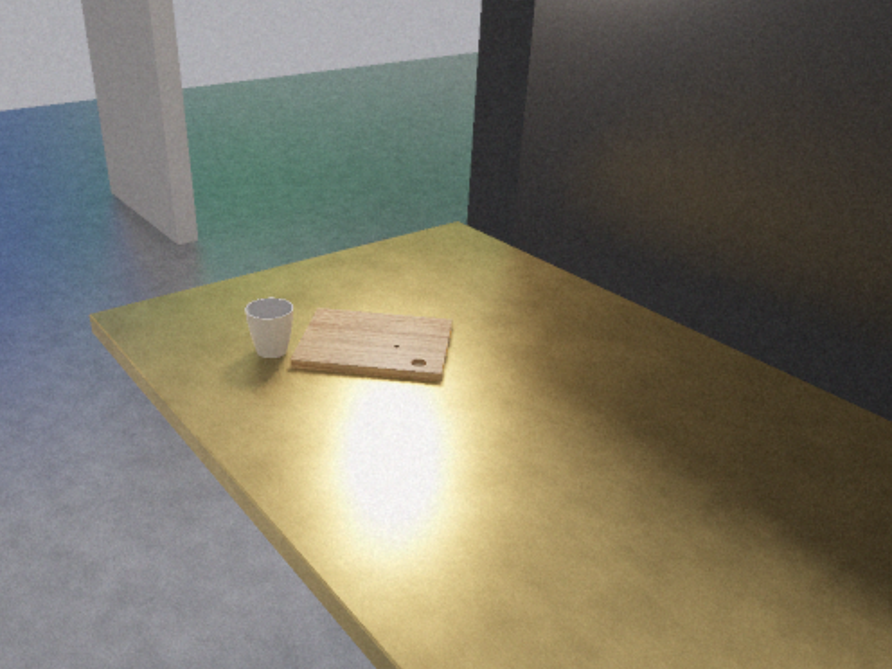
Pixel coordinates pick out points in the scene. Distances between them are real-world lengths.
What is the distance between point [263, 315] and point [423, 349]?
approximately 20.0 cm
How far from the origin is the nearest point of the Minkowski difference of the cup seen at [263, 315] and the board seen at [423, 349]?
approximately 1.1 cm
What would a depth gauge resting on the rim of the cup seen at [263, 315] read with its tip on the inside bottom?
approximately 5.3 cm
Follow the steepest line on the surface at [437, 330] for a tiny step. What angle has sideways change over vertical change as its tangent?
approximately 90 deg
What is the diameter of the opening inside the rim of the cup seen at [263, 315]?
approximately 5.4 cm
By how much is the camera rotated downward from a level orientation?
approximately 28 deg
